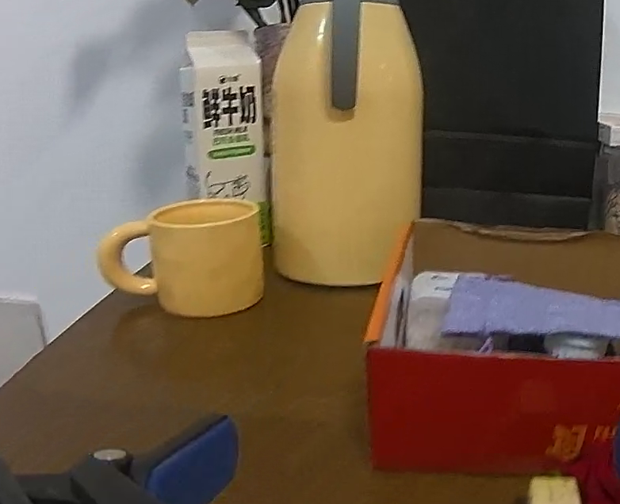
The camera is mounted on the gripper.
> How far is the surface at x=74, y=215 from where the picture was taken?
~34.1 inches
> Depth estimate for the milk carton located at x=223, y=116, please. (Use "NOT_FOUND" if it's out of view.)
~23.3 inches
> Locate the brown counter with one point. (Use "NOT_FOUND" if it's out of view.)
x=241, y=370
> Estimate depth: the yellow flask located at x=348, y=124. (Use "NOT_FOUND" if it's out of view.)
~18.9 inches
